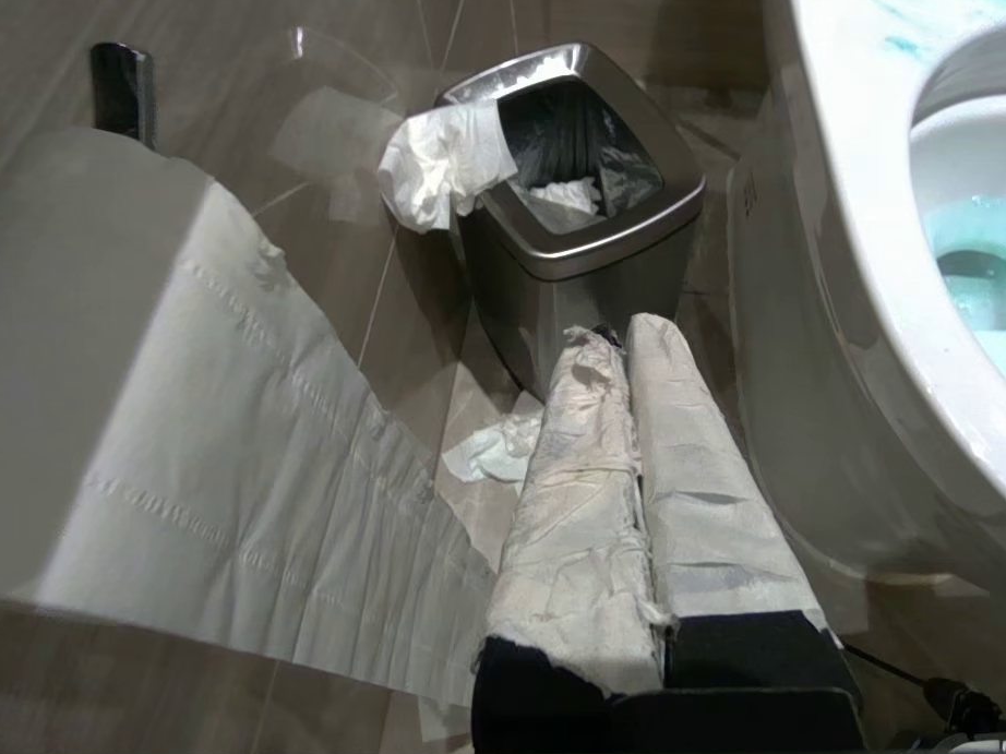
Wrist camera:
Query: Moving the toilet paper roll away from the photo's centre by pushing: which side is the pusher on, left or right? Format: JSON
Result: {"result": "right"}
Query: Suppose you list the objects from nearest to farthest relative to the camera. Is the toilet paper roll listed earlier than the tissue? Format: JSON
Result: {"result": "yes"}
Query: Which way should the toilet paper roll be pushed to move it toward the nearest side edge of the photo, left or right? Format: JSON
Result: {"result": "left"}
